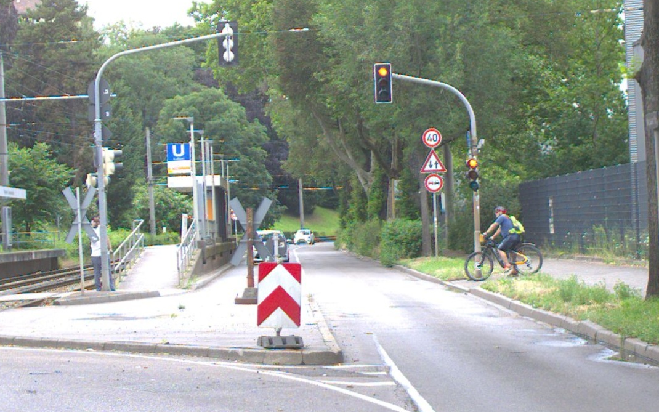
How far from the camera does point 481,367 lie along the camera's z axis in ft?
77.9

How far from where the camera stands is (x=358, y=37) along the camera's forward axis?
6929cm

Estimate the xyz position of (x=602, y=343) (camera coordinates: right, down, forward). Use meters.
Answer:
(3.64, 1.83, 28.20)

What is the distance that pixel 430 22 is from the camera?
6804 cm

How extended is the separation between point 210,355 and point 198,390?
4493mm

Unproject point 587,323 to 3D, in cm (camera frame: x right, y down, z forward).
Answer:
(381, 173, 3130)

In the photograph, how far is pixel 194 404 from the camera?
18465 mm

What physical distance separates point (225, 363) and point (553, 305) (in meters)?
14.0

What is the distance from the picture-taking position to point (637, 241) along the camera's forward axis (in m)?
55.4

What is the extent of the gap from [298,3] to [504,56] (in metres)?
11.8

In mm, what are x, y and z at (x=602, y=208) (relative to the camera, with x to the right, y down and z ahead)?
(8051, 67, 62529)

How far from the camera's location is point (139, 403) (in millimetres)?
18419

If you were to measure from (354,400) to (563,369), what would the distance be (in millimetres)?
5336

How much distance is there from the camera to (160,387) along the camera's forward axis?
65.8ft

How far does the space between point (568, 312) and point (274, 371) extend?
1310 cm

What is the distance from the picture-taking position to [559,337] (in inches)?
1172

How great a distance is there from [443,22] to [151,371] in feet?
155

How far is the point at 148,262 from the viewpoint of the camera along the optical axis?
5756 cm
